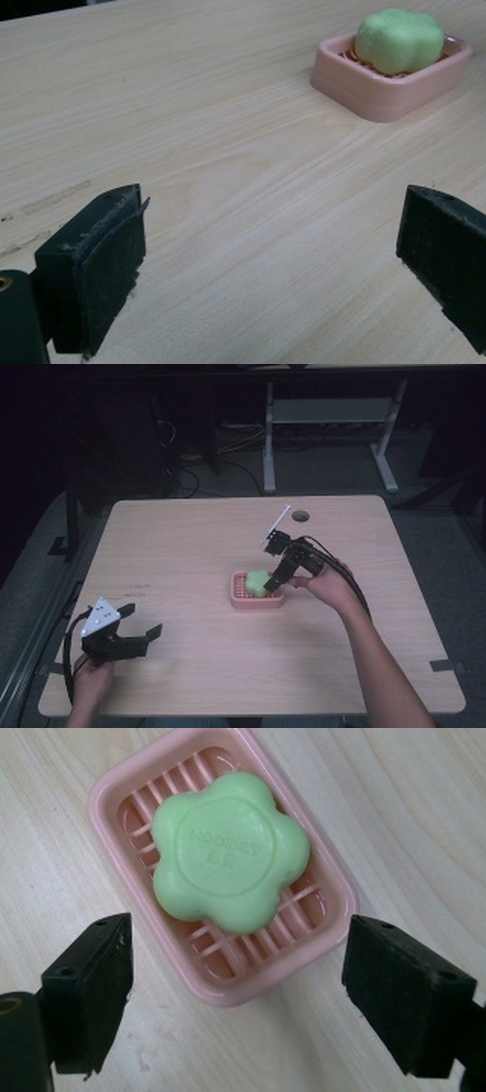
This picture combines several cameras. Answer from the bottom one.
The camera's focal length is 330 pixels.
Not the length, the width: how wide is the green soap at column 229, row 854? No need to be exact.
About 2 inches.
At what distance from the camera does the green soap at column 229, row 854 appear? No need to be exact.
Somewhere near 5 inches.
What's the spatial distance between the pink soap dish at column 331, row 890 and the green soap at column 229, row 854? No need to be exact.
roughly 2 inches
